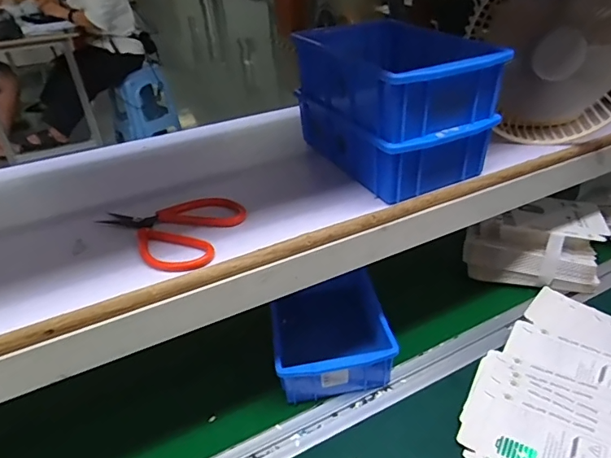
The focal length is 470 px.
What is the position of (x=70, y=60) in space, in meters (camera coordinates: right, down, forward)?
(-1.170, -0.844, 2.446)

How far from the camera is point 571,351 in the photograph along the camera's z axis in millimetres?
529

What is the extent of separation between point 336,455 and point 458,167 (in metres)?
0.312

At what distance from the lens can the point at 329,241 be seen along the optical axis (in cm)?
41.5

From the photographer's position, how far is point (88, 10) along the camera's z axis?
2.445 m

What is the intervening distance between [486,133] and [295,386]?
334 mm

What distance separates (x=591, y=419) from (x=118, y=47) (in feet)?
9.146

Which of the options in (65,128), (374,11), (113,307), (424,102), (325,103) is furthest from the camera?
(65,128)

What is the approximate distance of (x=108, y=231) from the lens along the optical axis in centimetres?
42.3

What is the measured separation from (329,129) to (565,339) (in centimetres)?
37.1

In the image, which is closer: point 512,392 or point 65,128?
point 512,392

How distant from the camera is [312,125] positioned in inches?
20.77

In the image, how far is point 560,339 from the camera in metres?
0.540

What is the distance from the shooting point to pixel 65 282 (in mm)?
391

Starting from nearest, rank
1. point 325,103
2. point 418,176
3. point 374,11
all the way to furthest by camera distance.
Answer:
point 418,176 → point 325,103 → point 374,11

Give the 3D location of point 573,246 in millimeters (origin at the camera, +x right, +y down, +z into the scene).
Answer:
(380, 24, 642)

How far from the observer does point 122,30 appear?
2589 millimetres

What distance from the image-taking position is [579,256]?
0.631 metres

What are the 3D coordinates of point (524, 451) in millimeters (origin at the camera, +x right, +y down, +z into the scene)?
(216, 219, 451)

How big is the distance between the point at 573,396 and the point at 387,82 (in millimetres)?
389

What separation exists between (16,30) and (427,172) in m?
2.560

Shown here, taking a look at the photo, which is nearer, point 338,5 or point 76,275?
point 76,275

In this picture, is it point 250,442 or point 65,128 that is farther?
point 65,128
